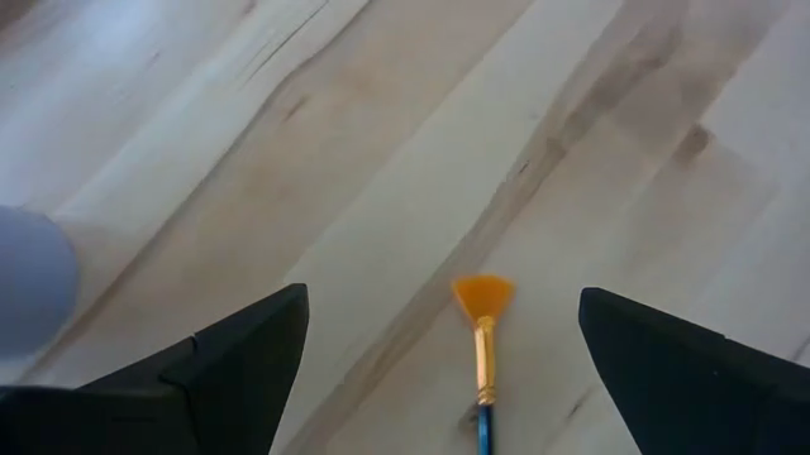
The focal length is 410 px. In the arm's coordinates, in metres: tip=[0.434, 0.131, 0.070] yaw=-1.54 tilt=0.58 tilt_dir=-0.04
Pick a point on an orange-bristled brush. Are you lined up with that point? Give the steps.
Orange-bristled brush: at (482, 331)
Spot straight below the gripper: (428, 310)
Gap right in the picture ≈ 0.021 m
Gap up in the picture ≈ -0.008 m
Picture right, in the arm's axes = (cos(yaw), sin(yaw)) = (cos(-1.54), sin(-1.54)) = (0.031, -1.000)
Picture up, in the arm's axes = (-sin(yaw), cos(yaw)) = (1.000, 0.031)
Move = gap right * picture right + gap up * picture up = 0.021 * (0.031, -1.000) + (-0.008) * (1.000, 0.031) = (-0.007, -0.021) m
New position = tip + move = (0.434, 0.131) + (-0.007, -0.021) = (0.427, 0.110) m
Length of the move = sqrt((-0.007)^2 + (-0.021)^2) = 0.022 m
Lined up (within 0.02 m)? 0.022 >= 0.02, so no
